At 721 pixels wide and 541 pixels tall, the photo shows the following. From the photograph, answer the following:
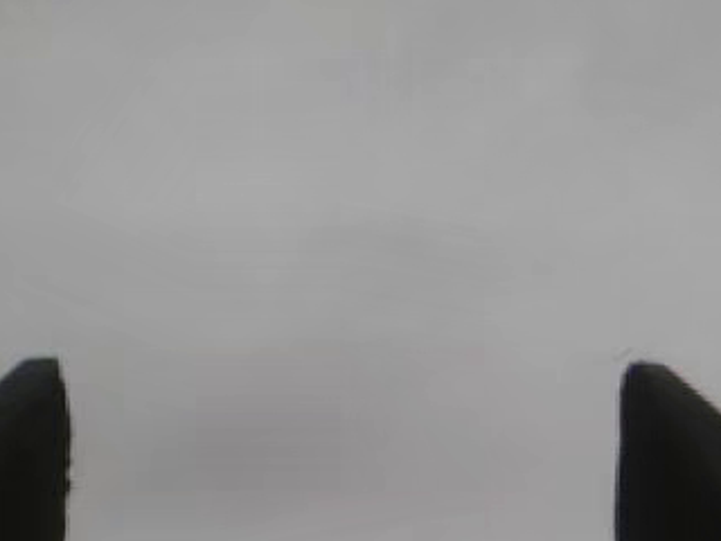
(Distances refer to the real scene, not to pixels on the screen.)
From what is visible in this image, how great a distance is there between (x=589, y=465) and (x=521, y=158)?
0.117 metres

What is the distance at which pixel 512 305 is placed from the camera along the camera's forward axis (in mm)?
387

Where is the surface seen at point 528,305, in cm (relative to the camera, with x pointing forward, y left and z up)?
(38.7, -5.6, -1.1)

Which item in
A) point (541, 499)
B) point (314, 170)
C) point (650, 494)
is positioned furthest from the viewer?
point (314, 170)

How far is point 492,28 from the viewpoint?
456mm

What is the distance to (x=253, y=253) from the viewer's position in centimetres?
40.1

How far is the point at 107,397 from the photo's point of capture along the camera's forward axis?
1.224ft

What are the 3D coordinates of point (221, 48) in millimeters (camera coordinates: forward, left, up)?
(455, 55, 89)

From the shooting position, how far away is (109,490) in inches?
14.06

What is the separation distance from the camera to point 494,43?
451 millimetres

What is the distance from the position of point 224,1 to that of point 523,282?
0.584 feet

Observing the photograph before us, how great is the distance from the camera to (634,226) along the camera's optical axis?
0.403 m

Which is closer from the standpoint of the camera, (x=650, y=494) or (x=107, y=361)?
(x=650, y=494)

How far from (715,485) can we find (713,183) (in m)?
0.331

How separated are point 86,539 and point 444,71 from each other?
214 millimetres

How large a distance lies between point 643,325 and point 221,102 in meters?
0.176

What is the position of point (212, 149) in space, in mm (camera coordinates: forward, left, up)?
(426, 55, 45)

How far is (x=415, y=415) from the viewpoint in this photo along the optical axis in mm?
367

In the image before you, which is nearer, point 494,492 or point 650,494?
point 650,494

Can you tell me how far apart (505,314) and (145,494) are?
5.00 inches

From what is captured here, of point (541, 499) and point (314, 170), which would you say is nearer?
point (541, 499)

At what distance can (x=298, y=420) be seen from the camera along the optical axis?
1.204 ft

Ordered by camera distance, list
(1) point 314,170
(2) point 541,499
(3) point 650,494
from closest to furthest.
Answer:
(3) point 650,494, (2) point 541,499, (1) point 314,170
